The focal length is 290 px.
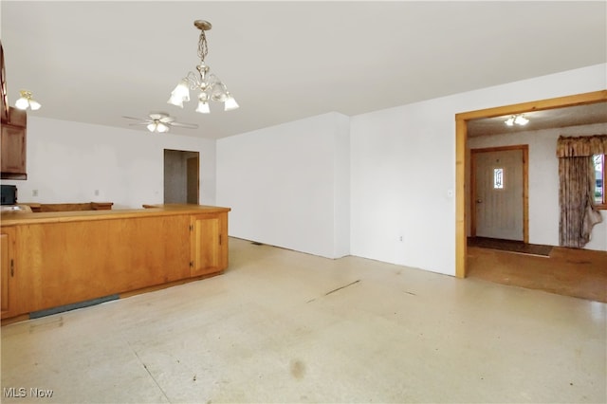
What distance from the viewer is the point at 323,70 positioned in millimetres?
3066

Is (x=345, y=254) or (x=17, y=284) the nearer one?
(x=17, y=284)

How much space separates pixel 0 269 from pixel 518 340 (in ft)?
13.5

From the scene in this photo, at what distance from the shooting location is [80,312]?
2691 mm

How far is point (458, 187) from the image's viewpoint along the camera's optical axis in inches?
151

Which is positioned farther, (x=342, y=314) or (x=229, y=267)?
(x=229, y=267)

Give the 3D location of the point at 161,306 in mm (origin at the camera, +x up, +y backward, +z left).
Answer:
(-1015, -2842, 1373)

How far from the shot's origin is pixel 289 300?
3.02m

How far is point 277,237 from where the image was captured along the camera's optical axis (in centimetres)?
577

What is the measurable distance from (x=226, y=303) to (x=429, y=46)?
3047 mm

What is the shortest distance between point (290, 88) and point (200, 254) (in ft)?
7.68

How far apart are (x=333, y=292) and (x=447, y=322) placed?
116 cm

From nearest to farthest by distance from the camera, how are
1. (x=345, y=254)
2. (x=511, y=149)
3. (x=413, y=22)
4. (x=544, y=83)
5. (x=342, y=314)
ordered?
(x=413, y=22), (x=342, y=314), (x=544, y=83), (x=345, y=254), (x=511, y=149)

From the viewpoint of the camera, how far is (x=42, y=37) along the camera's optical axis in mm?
2414

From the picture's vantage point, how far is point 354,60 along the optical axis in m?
2.82

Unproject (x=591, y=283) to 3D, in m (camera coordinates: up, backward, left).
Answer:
(-0.99, -3.58, -3.51)

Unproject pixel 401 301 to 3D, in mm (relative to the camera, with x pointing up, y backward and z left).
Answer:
(-1016, -3008, -1006)

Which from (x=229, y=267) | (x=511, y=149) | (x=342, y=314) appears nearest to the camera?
(x=342, y=314)

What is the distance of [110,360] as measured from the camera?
1.95 m

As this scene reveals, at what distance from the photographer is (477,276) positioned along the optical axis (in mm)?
3867

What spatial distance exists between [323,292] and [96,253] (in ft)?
7.64

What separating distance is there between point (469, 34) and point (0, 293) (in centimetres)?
435

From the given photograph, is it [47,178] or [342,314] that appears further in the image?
[47,178]
